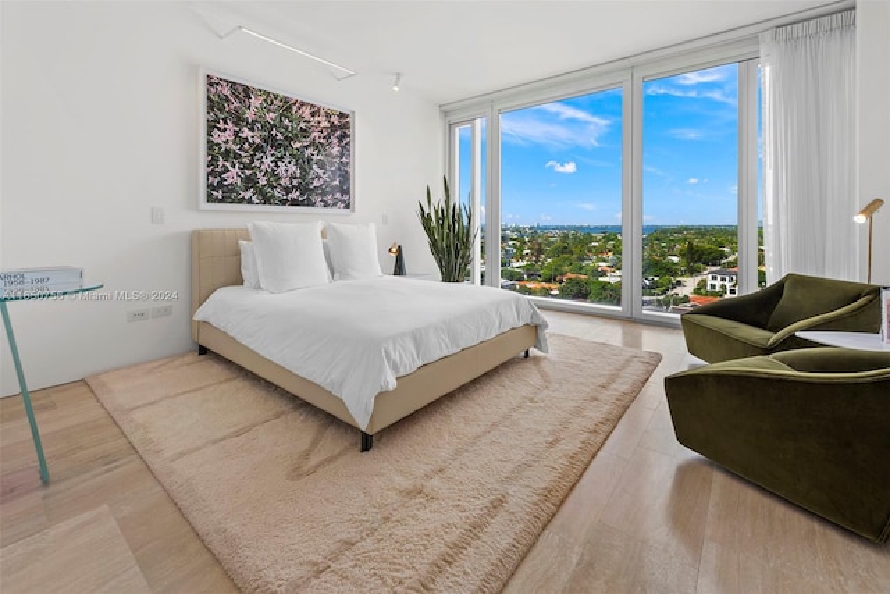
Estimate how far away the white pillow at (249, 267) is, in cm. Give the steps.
Opposite edges: (244, 240), (251, 288)
Real size ≈ 38.8 cm
Size in pixels = √((251 − 244)² + (288 − 240)²) = 49 px
Focal length ≈ 400 px
Depth = focal length × real size ÷ size in pixels = 400 × 38.8 ÷ 49 = 316.7 cm
